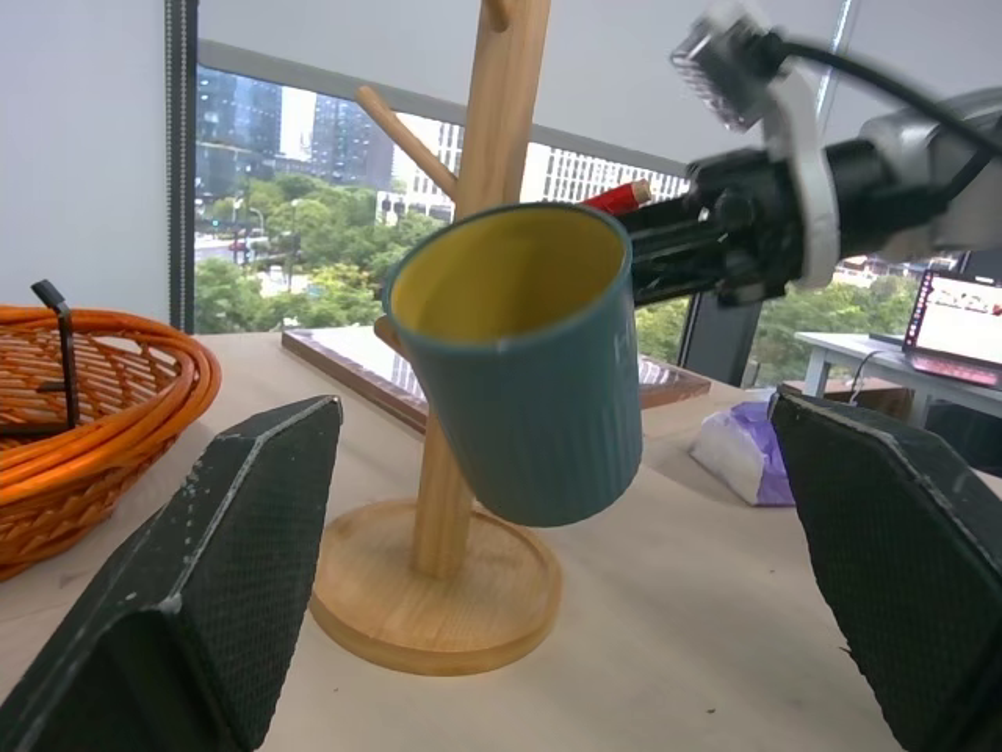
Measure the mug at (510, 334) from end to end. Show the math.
Actual size ≈ 11.9 cm
Opposite edges: (503, 207), (522, 524)
Apparent size = √((522 - 503)² + (524 - 207)²) = 318 px
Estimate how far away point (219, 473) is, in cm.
6.8
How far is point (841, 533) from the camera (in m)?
0.078
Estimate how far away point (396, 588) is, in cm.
26.2
